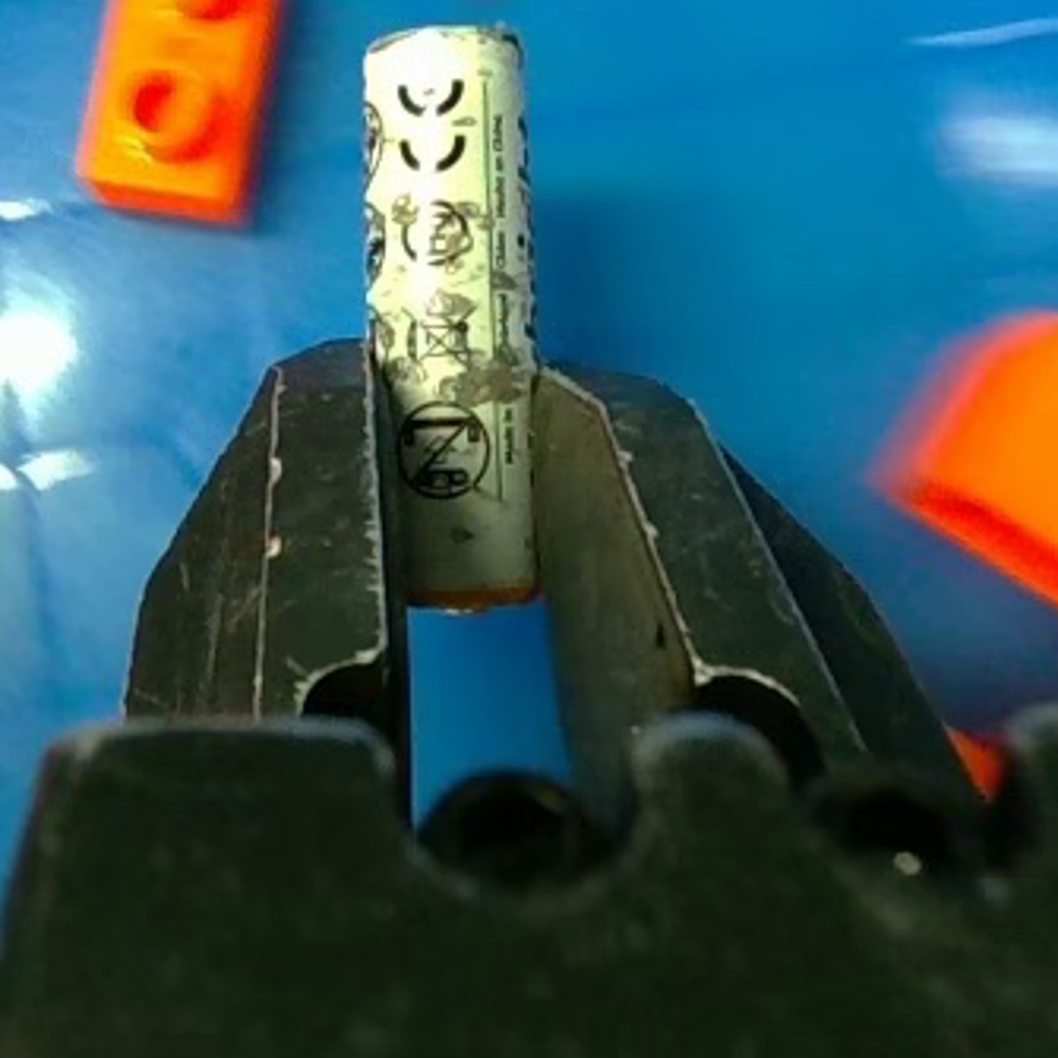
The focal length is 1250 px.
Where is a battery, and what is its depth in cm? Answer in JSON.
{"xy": [446, 86], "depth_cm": 10.9}
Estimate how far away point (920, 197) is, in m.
0.128
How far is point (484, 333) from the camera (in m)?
0.107
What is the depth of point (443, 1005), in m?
0.048
